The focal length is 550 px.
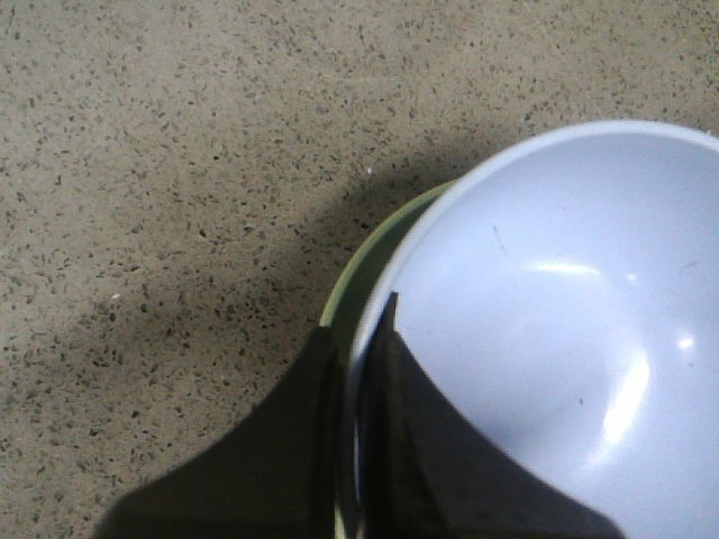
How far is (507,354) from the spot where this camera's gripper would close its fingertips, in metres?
0.06

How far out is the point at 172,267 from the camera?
19.6 cm

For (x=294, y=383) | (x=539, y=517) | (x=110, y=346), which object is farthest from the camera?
(x=110, y=346)

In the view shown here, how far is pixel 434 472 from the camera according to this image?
0.210ft

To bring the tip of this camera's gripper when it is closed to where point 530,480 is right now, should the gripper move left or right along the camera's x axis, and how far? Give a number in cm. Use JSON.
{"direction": "right", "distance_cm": 2.0}

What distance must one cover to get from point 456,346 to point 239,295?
0.08 metres

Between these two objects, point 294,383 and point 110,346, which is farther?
point 110,346

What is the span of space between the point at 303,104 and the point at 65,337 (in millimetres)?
119

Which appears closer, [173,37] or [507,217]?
[507,217]

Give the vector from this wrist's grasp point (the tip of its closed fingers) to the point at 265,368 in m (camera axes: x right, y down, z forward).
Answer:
(-0.033, 0.010, 0.078)

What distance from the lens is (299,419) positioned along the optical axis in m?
0.08

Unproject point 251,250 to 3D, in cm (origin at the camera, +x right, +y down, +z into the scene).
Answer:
(-4.0, 0.2, 20.2)

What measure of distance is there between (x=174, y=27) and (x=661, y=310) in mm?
196

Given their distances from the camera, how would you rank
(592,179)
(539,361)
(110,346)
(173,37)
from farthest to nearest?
(173,37)
(110,346)
(539,361)
(592,179)

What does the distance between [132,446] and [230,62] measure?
0.14 meters

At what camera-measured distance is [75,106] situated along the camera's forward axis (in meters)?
0.20

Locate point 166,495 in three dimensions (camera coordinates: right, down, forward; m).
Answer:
(-0.019, 0.024, 0.055)

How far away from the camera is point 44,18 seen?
206 millimetres

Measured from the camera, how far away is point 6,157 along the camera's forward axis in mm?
194

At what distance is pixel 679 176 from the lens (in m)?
0.14

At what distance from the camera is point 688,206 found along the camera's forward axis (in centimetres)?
14.6

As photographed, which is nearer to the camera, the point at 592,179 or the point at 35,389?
the point at 592,179

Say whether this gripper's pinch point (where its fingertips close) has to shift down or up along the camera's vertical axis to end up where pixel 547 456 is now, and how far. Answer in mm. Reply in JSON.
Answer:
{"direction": "down", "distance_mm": 28}

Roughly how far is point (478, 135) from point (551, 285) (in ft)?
0.28

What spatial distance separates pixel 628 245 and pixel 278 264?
0.12 meters

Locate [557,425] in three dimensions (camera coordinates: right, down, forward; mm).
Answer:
(58, 53, 165)

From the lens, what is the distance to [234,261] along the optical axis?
200 millimetres
